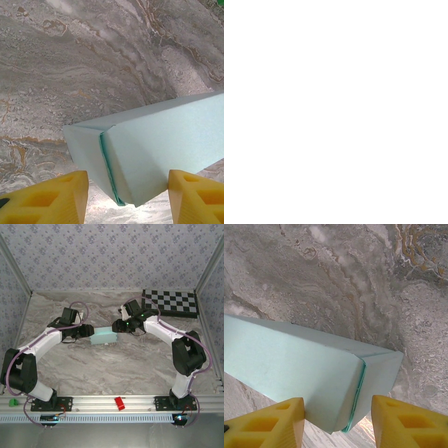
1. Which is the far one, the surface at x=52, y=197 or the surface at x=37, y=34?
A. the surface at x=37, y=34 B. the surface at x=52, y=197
A
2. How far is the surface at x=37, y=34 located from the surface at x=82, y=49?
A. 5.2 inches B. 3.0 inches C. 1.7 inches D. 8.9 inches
C
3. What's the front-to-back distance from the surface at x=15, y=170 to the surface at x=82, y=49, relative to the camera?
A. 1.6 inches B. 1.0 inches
B
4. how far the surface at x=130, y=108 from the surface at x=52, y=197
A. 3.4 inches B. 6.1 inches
B
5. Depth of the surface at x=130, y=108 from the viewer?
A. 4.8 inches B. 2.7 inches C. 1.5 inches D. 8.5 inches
D
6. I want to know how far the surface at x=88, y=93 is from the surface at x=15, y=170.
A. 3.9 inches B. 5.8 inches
A
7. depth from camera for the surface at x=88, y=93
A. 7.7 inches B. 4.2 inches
A
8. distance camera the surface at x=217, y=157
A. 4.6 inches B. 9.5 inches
A
